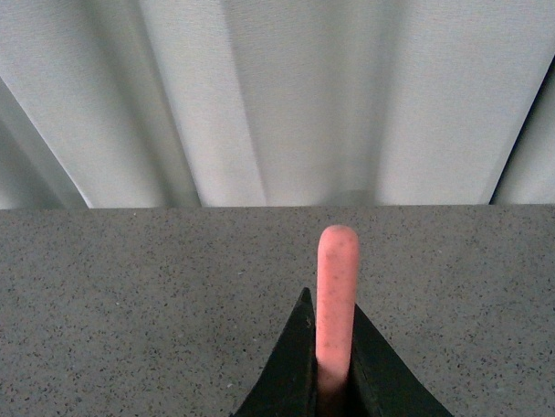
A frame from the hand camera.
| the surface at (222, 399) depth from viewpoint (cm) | 24.6 |
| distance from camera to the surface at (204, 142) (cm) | 32.8 |
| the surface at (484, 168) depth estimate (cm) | 32.3 |
